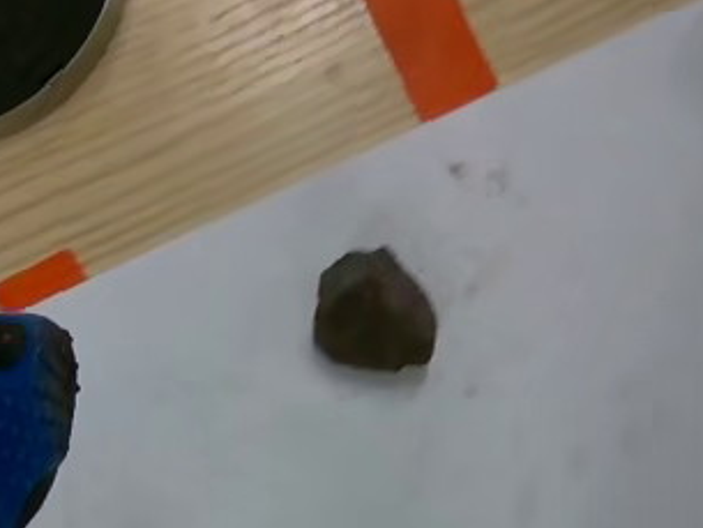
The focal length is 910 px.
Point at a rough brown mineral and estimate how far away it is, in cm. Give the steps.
Position in the image: (374, 321)
Opposite edges: (375, 250), (375, 370)
Apparent size = 370 − 250 = 120 px
True size ≈ 2.6 cm
Depth = focal length × true size ÷ apparent size = 910 × 2.6 ÷ 120 = 19.7 cm
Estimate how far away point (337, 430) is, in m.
0.202
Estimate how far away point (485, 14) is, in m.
0.204
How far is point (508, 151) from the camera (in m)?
0.205
